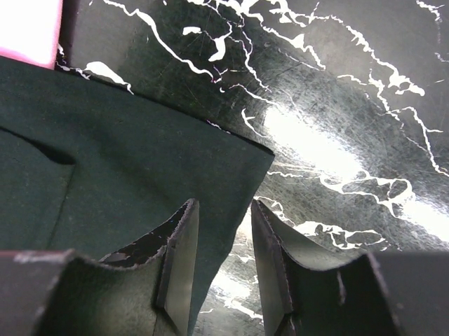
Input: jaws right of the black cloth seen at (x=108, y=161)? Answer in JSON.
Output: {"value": true}
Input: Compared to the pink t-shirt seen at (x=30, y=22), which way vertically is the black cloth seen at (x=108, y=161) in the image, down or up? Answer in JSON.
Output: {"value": "down"}
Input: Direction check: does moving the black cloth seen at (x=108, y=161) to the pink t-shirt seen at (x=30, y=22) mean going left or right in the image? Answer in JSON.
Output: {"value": "left"}
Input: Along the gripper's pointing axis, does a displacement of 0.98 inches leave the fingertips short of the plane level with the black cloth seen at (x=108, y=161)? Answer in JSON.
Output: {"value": true}
